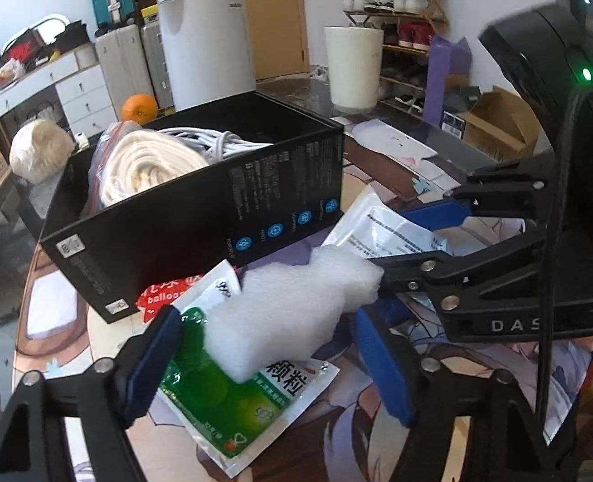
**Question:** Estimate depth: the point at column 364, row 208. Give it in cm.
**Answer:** That's 17.9cm.

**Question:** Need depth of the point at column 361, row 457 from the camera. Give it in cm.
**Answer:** 9.4cm, roughly.

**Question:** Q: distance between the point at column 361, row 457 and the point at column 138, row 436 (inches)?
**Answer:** The distance is about 4.2in.

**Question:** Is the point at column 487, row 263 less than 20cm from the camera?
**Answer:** yep

